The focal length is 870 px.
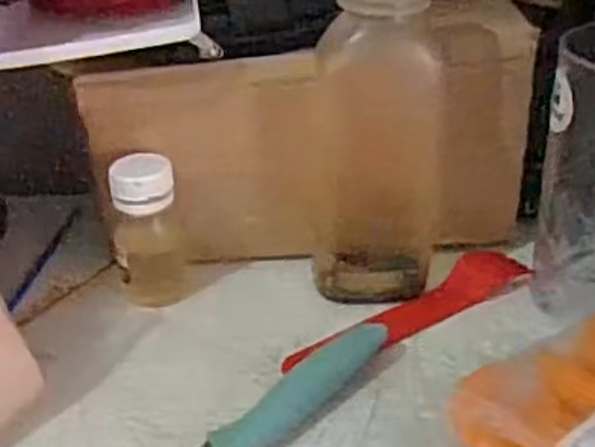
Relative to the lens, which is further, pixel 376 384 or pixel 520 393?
pixel 376 384

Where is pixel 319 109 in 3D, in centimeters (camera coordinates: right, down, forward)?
(1.1, -5.8, 44.9)

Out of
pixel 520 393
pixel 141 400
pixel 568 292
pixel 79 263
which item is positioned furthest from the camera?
pixel 79 263

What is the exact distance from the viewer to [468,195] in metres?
0.47

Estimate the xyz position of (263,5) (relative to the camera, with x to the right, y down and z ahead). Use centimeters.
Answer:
(-1.8, -11.4, 45.8)

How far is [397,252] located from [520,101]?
0.10 metres

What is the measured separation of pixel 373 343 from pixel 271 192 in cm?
10.5

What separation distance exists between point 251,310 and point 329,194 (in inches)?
2.98

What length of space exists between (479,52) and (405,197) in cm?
8.0

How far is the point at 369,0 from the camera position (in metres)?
0.39

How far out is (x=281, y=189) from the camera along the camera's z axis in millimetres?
470

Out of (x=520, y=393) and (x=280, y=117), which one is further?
(x=280, y=117)

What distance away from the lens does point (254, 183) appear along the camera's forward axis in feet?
1.54

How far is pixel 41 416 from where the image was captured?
0.38m

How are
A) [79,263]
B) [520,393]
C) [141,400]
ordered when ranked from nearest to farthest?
[520,393]
[141,400]
[79,263]

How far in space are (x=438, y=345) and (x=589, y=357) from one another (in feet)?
0.28

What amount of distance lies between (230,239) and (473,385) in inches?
6.72

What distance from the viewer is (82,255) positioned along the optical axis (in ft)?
1.62

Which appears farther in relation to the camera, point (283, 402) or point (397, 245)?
point (397, 245)

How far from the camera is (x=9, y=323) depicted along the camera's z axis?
1.228ft

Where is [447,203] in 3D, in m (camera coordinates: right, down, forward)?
(0.077, -0.010, 0.461)

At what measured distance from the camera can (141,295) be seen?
476 millimetres

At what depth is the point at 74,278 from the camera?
1.577 ft
